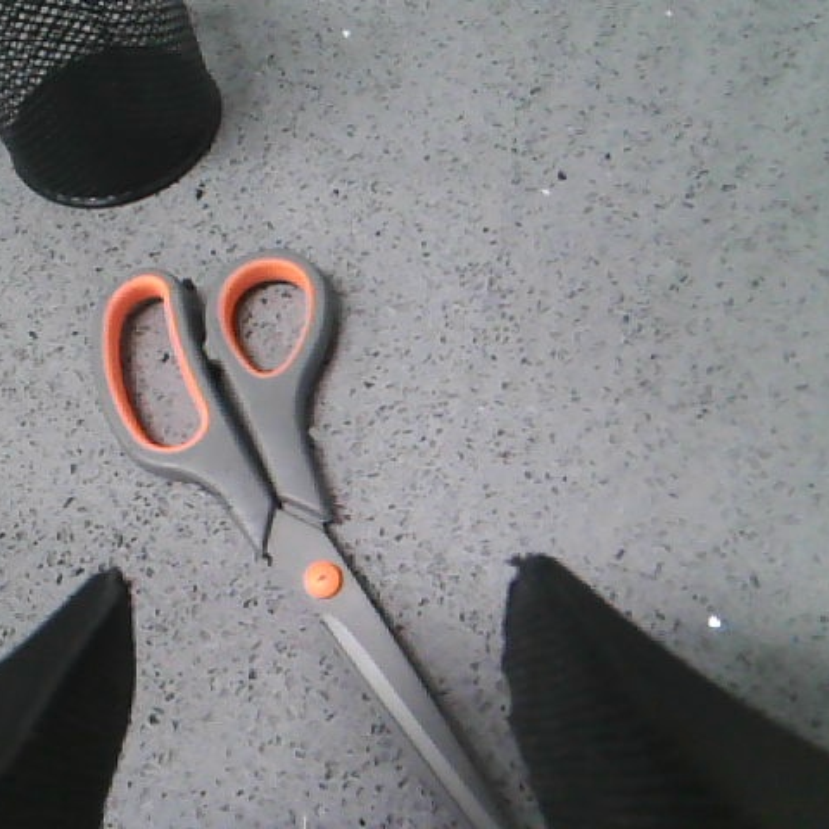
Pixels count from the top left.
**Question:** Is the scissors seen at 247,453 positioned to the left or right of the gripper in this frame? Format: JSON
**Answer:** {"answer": "left"}

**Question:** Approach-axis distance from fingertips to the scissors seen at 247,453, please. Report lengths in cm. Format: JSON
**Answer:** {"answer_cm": 12.2}

